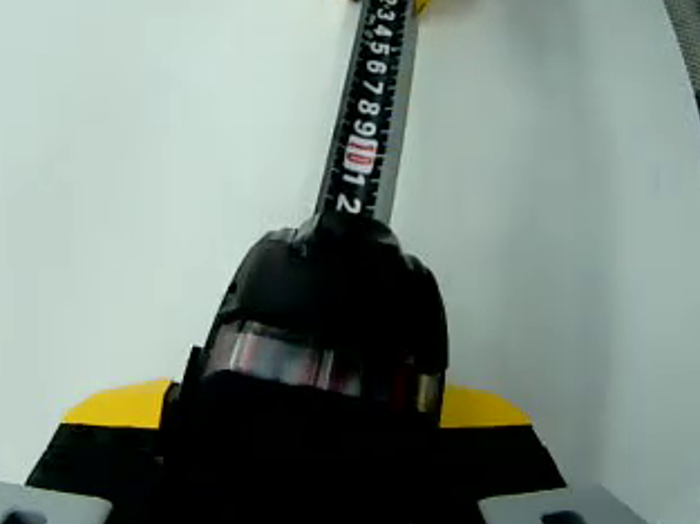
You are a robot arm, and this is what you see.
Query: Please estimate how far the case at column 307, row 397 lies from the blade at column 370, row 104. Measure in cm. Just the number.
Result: 14
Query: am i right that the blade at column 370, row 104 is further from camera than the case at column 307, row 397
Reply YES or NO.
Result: YES
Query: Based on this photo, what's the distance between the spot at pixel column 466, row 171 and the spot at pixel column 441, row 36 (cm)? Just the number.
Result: 7
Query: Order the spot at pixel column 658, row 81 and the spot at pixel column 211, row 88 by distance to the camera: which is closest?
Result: spot at pixel column 211, row 88
